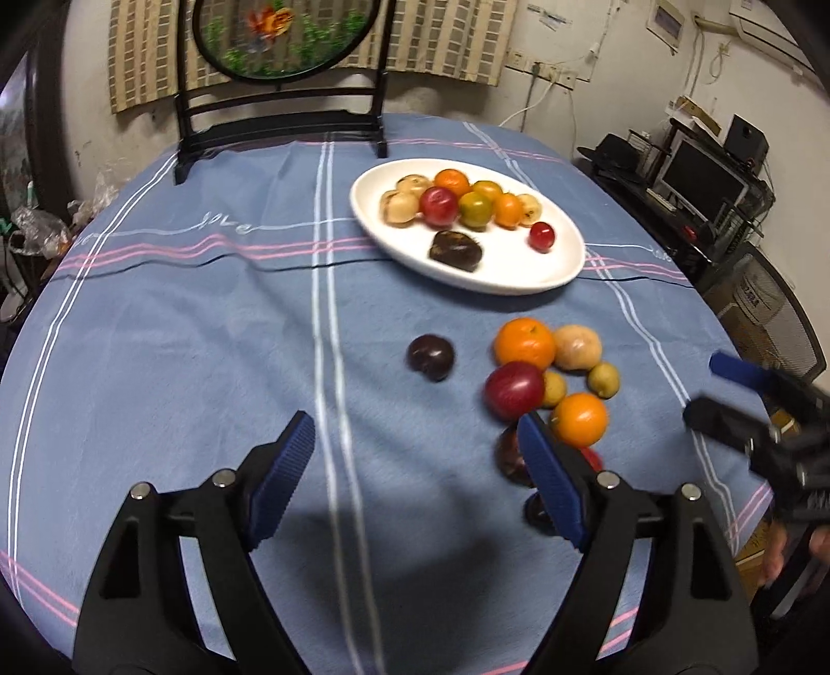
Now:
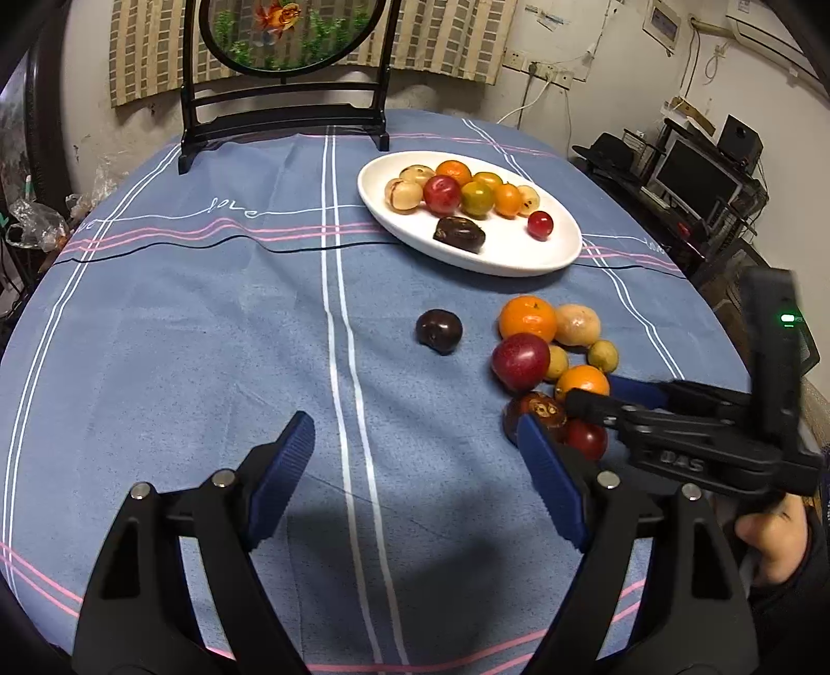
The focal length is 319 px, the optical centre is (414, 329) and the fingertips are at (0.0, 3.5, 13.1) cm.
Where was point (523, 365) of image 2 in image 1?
[516, 397]
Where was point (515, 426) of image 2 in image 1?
[507, 459]
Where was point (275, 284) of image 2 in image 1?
[264, 307]
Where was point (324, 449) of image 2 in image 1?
[313, 478]
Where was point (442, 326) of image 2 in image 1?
[433, 354]
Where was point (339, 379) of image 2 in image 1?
[326, 411]
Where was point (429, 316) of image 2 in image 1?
[421, 342]
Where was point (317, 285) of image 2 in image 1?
[307, 307]
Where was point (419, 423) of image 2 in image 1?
[407, 457]
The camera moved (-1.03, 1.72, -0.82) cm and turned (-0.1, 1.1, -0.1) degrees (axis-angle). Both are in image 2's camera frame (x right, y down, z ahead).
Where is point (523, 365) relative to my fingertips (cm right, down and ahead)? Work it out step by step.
Same point in image 1: (516, 397)
Lens distortion: small
With the camera's turn undone = (516, 397) rotated by (0.1, -1.1, 0.1) degrees = (509, 396)
Disparity in y = 396 - 365 = 31 px
Pixels from centre = 396 - 329 = 67 px
Depth = (focal length × move down - pixels from centre × move ahead) / disparity = (319 × 1.72 - 67 × (-0.82)) / 31 = (548.68 - (-54.94)) / 31 = 603.62 / 31 = 19.5 cm
Right of the camera ≈ 7.0 cm
Down from the camera ≈ 2.3 cm
From the fingertips = (right, down, depth) - fingertips = (7.0, 2.3, 19.5) - (0.0, 3.5, 13.1) = (7.0, -1.2, 6.4) cm
Would the fingertips close on that exact spot? no
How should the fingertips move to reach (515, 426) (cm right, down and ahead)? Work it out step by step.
Same point in image 1: (507, 459)
Lens distortion: too large to triangulate
Depth ≈ 17.6 cm
Right of the camera ≈ 6.0 cm
Down from the camera ≈ 5.7 cm
From the fingertips = (right, down, depth) - fingertips = (6.0, 5.7, 17.6) - (0.0, 3.5, 13.1) = (6.0, 2.2, 4.5) cm
Would the fingertips close on that exact spot? no
